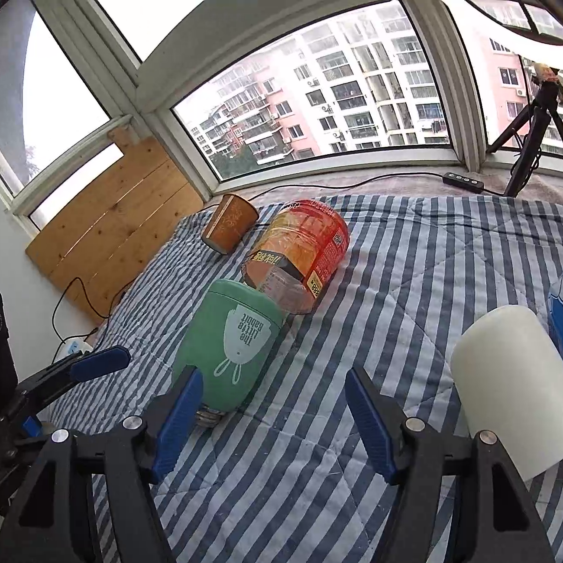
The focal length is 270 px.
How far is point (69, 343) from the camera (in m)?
0.474
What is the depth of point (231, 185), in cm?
68.0
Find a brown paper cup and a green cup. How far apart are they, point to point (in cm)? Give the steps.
Brown paper cup: at (234, 215), depth ≈ 39.5 cm
Green cup: at (231, 333), depth ≈ 18.8 cm
Offset in the image plane ≈ 15.7 cm
Depth offset = 39.5 - 18.8 = 20.7 cm
Straight-line distance = sqrt(offset in the image plane^2 + depth offset^2) = sqrt(15.7^2 + 20.7^2) = 26.0 cm
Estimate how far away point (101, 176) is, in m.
0.499
